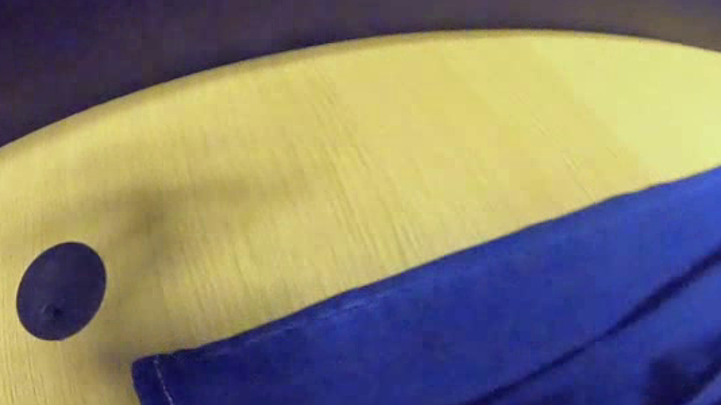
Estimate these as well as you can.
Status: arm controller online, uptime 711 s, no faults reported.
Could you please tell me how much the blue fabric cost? I'm sorry, but the price of the blue fabric can't be told from a photo.
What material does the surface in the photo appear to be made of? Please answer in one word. Wood
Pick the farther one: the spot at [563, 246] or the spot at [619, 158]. spot at [619, 158]
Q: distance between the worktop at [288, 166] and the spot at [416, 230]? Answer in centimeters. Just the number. 7.0
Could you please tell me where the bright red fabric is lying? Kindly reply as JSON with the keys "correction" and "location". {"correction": "The fabric is blue, not red.", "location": "at the lower right, on the table"}
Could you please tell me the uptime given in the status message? The reported uptime is 711 s.
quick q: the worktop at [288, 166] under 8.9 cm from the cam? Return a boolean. False
